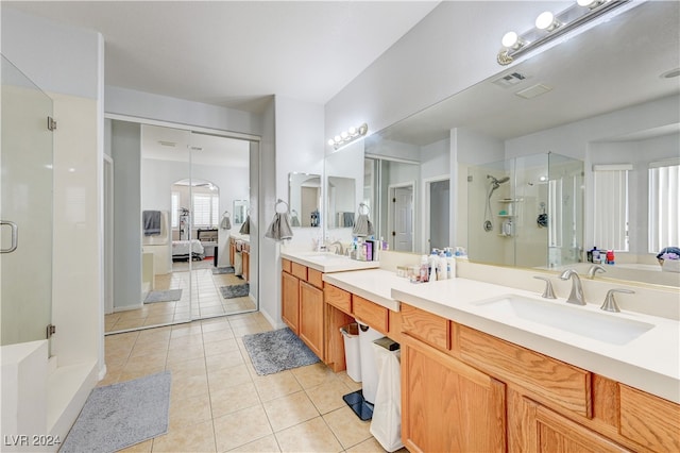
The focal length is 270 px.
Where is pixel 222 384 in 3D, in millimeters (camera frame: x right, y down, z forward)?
(-880, 1182, 2016)

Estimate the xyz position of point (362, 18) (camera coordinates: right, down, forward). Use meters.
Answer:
(0.16, -1.48, 1.91)

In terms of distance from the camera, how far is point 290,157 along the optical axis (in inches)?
122

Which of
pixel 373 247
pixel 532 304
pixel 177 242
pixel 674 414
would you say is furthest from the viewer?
pixel 177 242

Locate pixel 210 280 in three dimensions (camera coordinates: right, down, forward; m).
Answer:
(-2.08, 0.86, 4.32)

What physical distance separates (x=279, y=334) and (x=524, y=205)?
2.51 metres

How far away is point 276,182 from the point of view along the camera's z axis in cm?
303

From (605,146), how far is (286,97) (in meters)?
2.86

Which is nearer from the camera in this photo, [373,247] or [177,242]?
[373,247]

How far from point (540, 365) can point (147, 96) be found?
404 centimetres

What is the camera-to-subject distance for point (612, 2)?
40.9 inches

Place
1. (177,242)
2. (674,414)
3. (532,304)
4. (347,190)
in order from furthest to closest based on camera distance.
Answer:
(177,242) → (347,190) → (532,304) → (674,414)

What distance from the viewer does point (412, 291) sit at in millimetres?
1259

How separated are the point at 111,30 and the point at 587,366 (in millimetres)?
3322

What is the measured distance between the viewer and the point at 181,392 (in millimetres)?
1914

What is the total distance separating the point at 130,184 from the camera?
3.48 metres

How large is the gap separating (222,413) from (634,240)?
7.54 ft

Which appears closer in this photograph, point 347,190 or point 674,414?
point 674,414

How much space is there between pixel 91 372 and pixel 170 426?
0.88 metres

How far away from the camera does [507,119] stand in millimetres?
1440

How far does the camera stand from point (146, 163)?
345 centimetres

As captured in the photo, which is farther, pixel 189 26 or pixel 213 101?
pixel 213 101

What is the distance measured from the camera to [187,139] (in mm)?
3373
